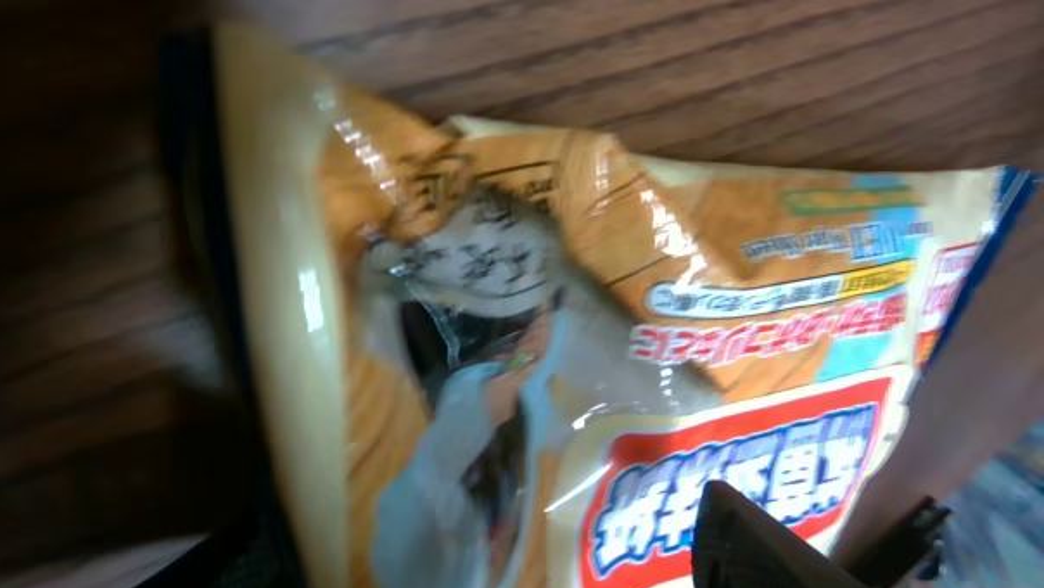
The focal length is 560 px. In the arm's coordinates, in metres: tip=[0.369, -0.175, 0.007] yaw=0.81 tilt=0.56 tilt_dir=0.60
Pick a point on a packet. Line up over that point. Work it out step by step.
Packet: pixel (572, 325)
Going straight down, the gripper lands at: (487, 511)
Error right in the image ≈ 0.014 m
Error up in the image ≈ 0.034 m
Image right, in the arm's axes = (cos(yaw), sin(yaw)) = (cos(0.81), sin(0.81)) = (0.689, 0.724)
Image up, in the arm's axes = (-sin(yaw), cos(yaw)) = (-0.724, 0.689)
Move = error right × image right + error up × image up = 0.014 × (0.689, 0.724) + 0.034 × (-0.724, 0.689) = (-0.015, 0.034) m
Target = tip + move = (0.369, -0.175) + (-0.015, 0.034) = (0.354, -0.141) m
Length of the move = √((-0.015)² + 0.034²) = 0.037 m
Lined up before moving (within 0.02 m)? 0.037 ≥ 0.02, so no
